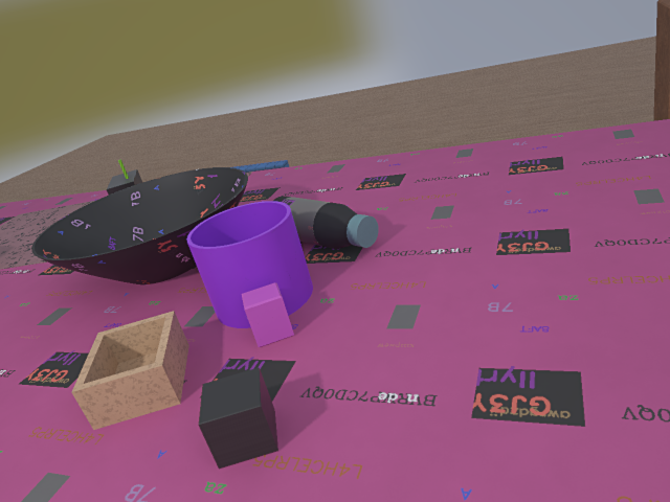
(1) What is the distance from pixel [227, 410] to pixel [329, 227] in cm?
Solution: 24 cm.
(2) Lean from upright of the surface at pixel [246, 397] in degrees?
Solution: 90 degrees.
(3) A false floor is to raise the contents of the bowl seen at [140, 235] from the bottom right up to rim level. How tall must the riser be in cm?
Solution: 7 cm.
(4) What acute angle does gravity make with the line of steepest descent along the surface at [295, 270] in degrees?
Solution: 0 degrees.
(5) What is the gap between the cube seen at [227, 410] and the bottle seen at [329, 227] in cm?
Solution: 19 cm.
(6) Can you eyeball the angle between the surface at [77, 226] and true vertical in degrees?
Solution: 41 degrees.
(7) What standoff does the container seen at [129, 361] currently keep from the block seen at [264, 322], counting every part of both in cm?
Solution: 6 cm.
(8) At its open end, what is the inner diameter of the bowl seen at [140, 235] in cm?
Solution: 23 cm.
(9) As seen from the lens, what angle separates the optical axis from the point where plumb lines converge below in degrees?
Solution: 65 degrees.
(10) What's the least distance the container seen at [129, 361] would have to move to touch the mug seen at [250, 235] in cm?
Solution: 3 cm.
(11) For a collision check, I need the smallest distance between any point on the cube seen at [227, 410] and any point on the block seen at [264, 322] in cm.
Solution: 7 cm.
